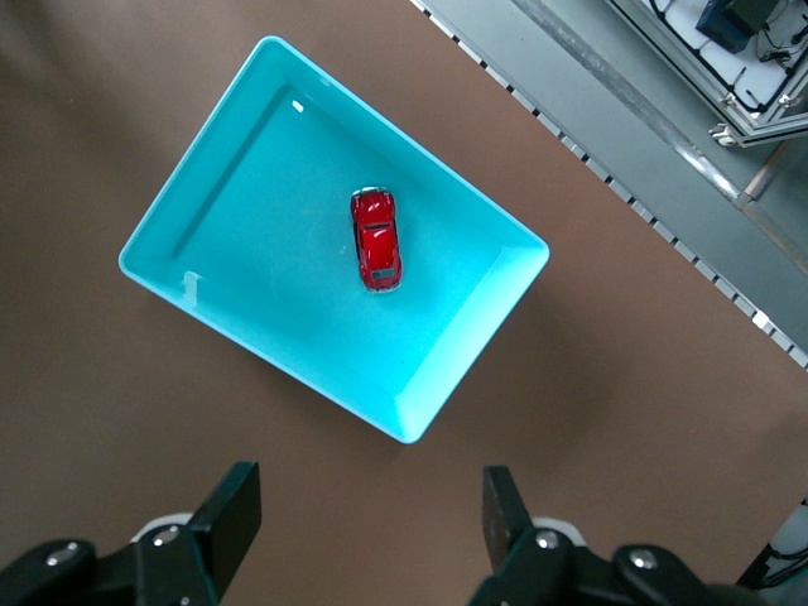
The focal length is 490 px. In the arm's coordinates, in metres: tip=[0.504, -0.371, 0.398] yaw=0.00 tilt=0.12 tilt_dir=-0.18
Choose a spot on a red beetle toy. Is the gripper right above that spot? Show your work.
Red beetle toy: at (374, 234)
Spot straight below the gripper: (352, 310)
Error right in the image ≈ 0.025 m
Error up in the image ≈ 0.086 m
Image right, in the arm's axes = (cos(yaw), sin(yaw)) = (cos(0.00), sin(0.00)) = (1.000, 0.000)
Image up, in the arm's axes = (-sin(yaw), cos(yaw)) = (0.000, 1.000)
Move = error right · image right + error up · image up = 0.025 · (1.000, 0.000) + 0.086 · (0.000, 1.000) = (0.025, 0.086) m
New position = tip + move = (0.504, -0.371) + (0.025, 0.086) = (0.529, -0.285) m
Length of the move = √(0.025² + 0.086²) = 0.090 m
Lined up (within 0.02 m)? 0.090 ≥ 0.02, so no
